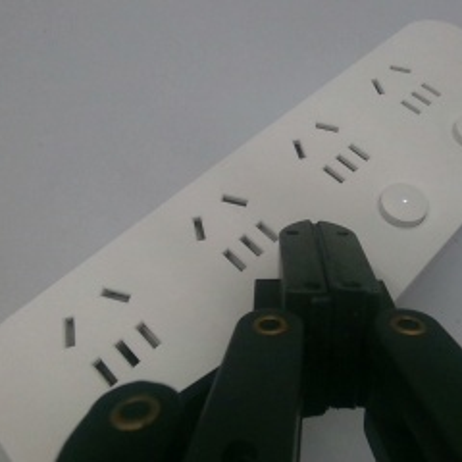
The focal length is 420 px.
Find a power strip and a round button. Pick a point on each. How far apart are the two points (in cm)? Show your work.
Power strip: at (384, 158), depth ~ 13.4 cm
Round button: at (403, 203), depth ~ 12.4 cm
Difference across the image ~ 1.5 cm
Depth difference = 13.4 - 12.4 = 1.0 cm
Distance = sqrt(difference across the image**2 + depth difference**2) = sqrt(1.5**2 + 1.0**2) = 1.8 cm
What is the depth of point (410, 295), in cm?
14.6
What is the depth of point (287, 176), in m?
0.129
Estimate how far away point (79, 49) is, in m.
0.198
